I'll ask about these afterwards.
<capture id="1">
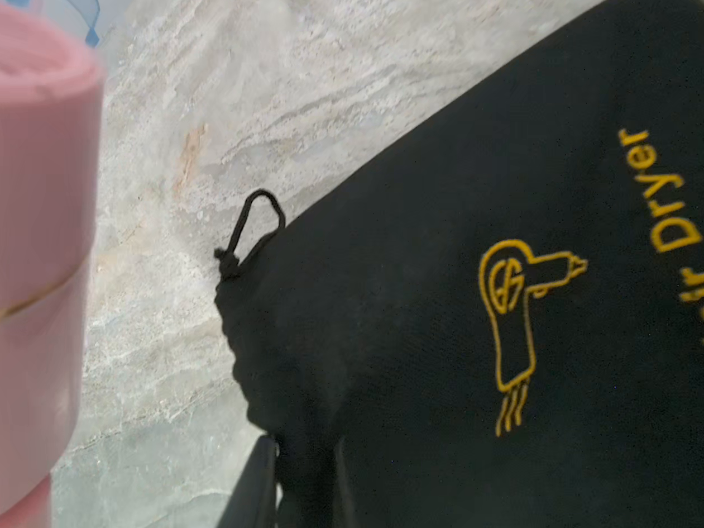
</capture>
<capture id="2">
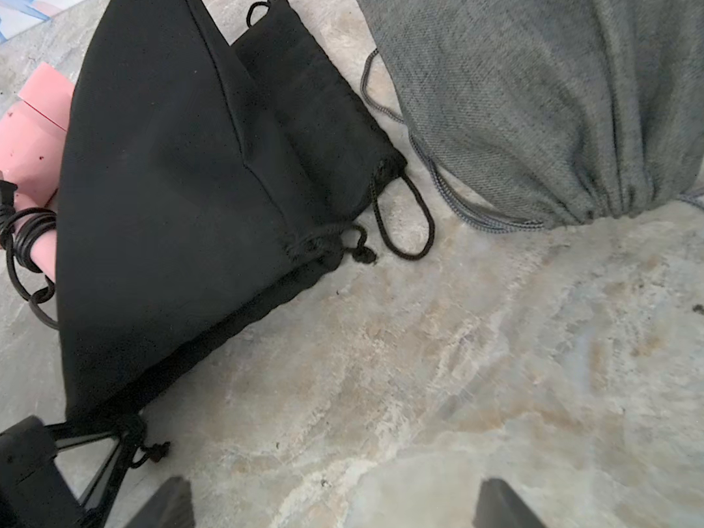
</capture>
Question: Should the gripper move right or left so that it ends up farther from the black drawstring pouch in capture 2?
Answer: Right.

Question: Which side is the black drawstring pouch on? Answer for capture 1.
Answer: Right.

